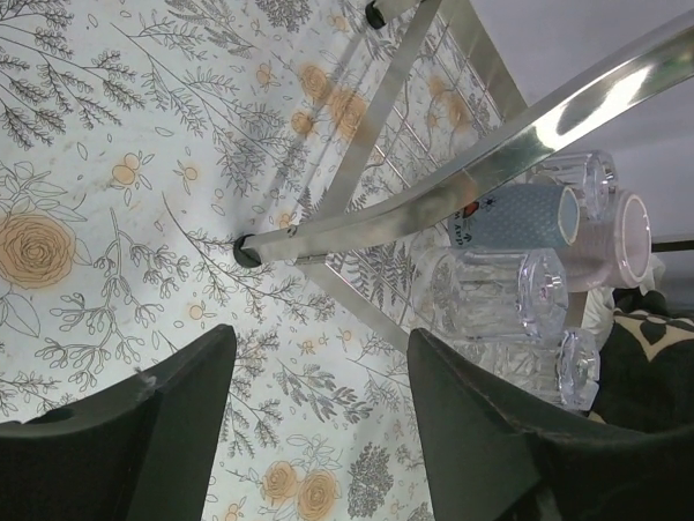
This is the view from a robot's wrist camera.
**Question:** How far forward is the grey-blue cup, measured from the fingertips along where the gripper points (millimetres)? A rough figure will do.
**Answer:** Roughly 178 mm.

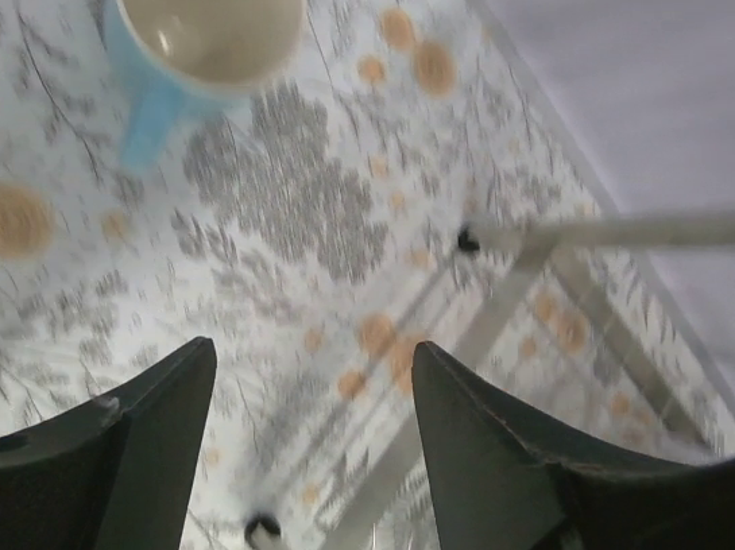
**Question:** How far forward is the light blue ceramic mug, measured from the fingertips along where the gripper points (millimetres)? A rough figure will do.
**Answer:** Roughly 235 mm.

